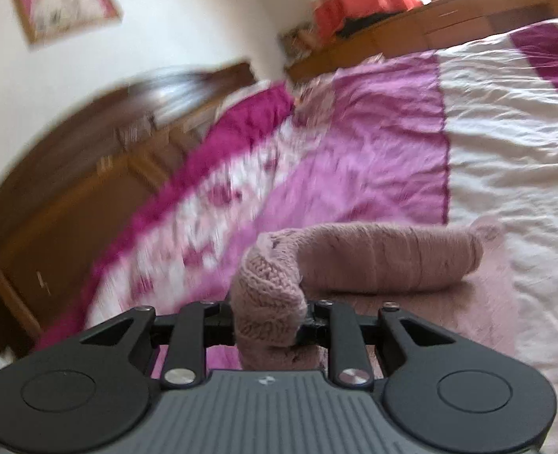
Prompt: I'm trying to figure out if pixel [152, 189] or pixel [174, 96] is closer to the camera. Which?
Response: The closer one is pixel [152, 189].

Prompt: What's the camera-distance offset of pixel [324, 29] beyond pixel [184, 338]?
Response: Pixel [324, 29] is farther by 199.9 centimeters.

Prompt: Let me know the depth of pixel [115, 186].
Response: Looks like 101.2 centimeters.

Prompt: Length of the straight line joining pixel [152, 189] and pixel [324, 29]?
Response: About 201.3 centimeters apart.

